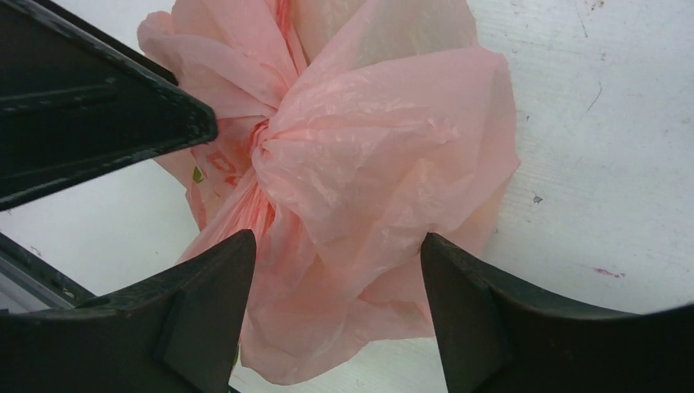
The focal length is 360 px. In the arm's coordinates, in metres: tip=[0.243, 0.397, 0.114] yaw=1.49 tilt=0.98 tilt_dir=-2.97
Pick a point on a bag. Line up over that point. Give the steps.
Bag: at (360, 159)
Going straight down, the gripper lands at: (337, 239)
Offset right in the picture ≈ 0.017 m
Offset up in the picture ≈ 0.029 m
Picture right, in the arm's axes = (cos(yaw), sin(yaw)) = (cos(1.49), sin(1.49)) = (0.081, 0.997)
Picture up, in the arm's axes = (-sin(yaw), cos(yaw)) = (-0.997, 0.081)
Move = offset right × picture right + offset up × picture up = 0.017 × (0.081, 0.997) + 0.029 × (-0.997, 0.081) = (-0.028, 0.019) m
Goal = tip + move = (0.243, 0.397) + (-0.028, 0.019) = (0.215, 0.416) m
Length of the move = √((-0.028)² + 0.019²) = 0.034 m
Already lined up (within 0.02 m)? 0.034 ≥ 0.02, so no
